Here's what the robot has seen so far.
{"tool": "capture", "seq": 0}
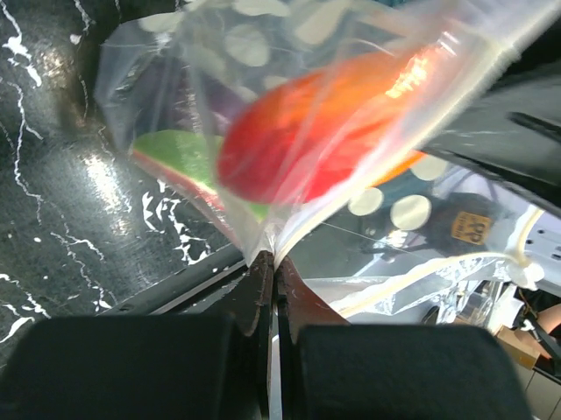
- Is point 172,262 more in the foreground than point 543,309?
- yes
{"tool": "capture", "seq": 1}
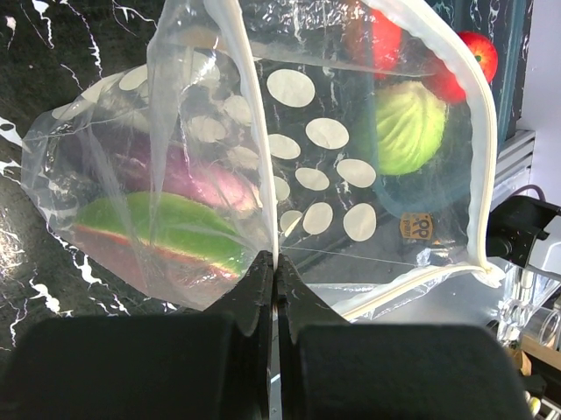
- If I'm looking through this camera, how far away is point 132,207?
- Point 132,207 sits about 17.2 centimetres away.
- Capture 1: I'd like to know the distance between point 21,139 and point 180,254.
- Just about 16.3 centimetres.
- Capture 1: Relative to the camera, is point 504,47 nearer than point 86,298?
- no
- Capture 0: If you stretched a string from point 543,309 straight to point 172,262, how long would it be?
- It's about 148.2 centimetres.
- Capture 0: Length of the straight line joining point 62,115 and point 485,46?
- About 23.3 centimetres, straight-line.
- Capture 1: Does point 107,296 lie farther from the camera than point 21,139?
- yes
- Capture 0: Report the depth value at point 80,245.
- That's 25.0 centimetres.
